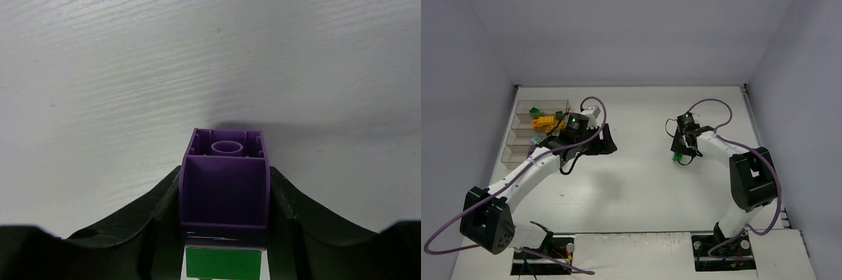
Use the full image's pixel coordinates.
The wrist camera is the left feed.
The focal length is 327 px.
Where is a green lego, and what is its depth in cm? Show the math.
Position in the image: (224, 264)
Edge pixels: (186, 263), (260, 267)
Span in pixels = √((260 - 186)² + (267 - 263)²) = 74 px
Actual span ≈ 2.9 cm
Distance from the camera = focal length × actual span / span in pixels = 327 × 2.9 / 74 = 12.8 cm
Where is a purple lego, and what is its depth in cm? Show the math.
Position in the image: (226, 183)
Edge pixels: (178, 186), (269, 190)
Span in pixels = √((269 - 178)² + (190 - 186)²) = 91 px
Actual span ≈ 3.2 cm
Distance from the camera = focal length × actual span / span in pixels = 327 × 3.2 / 91 = 11.5 cm
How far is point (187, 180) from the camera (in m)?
0.12
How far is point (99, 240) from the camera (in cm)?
6.7
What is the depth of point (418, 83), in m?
0.15
